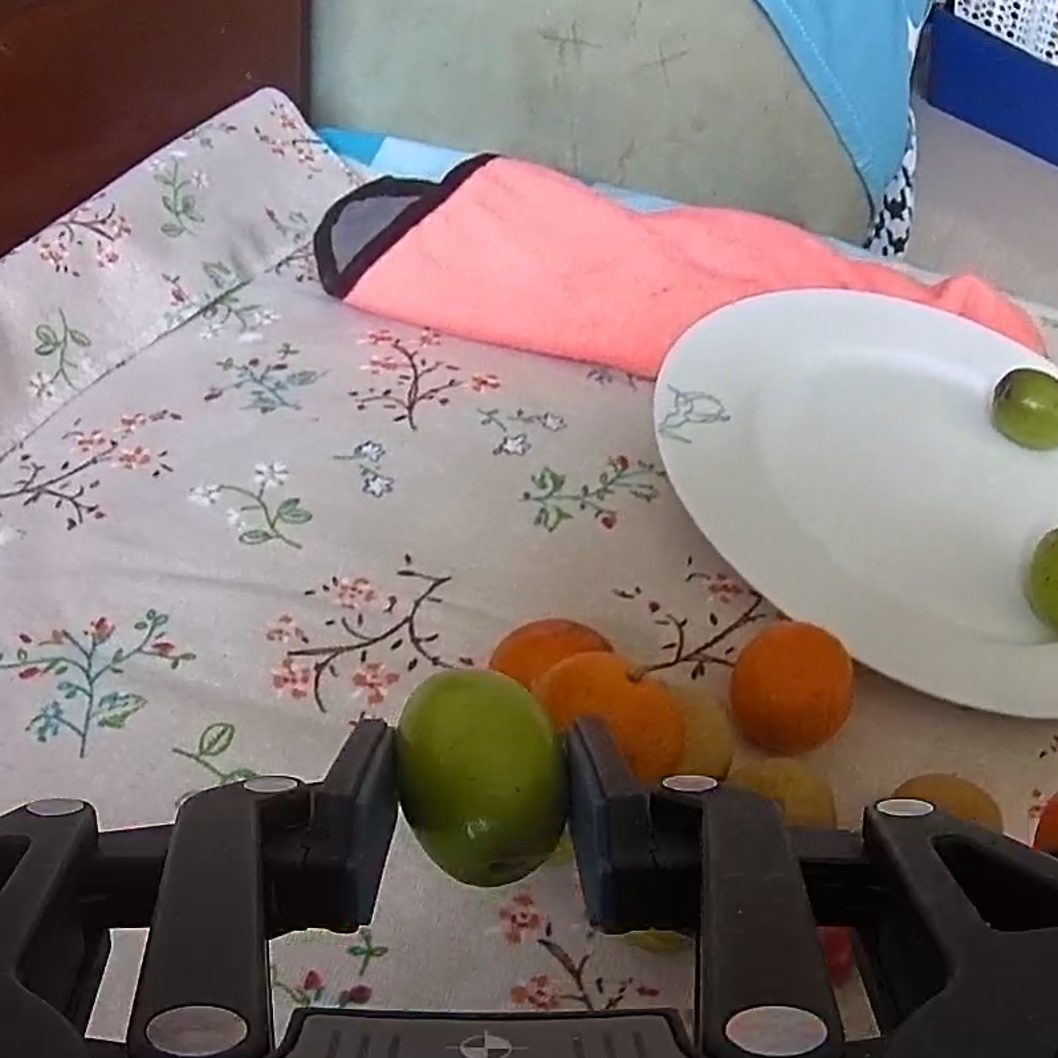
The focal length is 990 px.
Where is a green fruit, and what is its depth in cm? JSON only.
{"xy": [484, 781], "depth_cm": 13.6}
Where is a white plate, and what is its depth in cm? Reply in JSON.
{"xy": [830, 446], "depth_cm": 31.8}
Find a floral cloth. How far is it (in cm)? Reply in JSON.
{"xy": [153, 517], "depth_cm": 27.9}
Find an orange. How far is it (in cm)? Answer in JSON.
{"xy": [793, 679], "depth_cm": 22.6}
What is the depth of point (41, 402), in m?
0.32
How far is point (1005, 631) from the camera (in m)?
0.26
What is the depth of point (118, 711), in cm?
22.9
